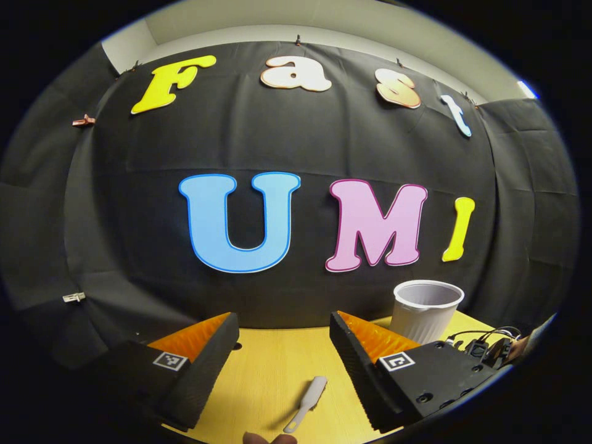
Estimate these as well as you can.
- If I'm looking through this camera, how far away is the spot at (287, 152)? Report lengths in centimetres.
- 49.1 cm
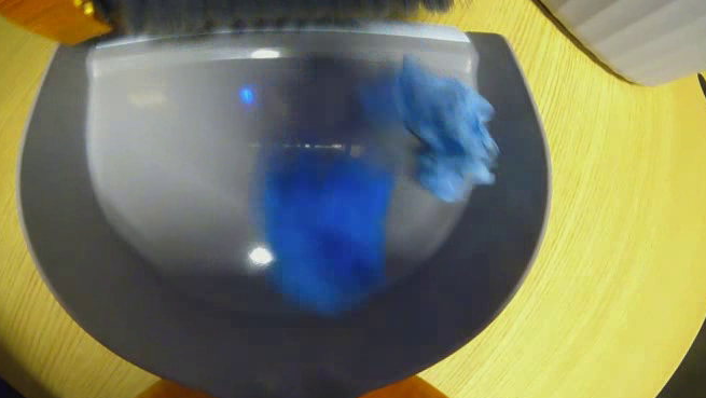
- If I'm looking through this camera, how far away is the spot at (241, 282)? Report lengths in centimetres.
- 13.7 cm
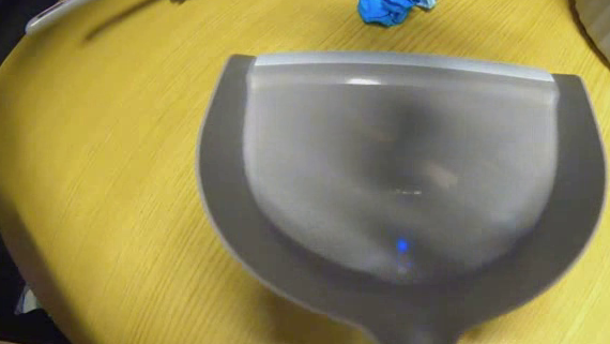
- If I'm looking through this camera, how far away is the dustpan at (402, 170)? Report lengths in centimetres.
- 17.3 cm
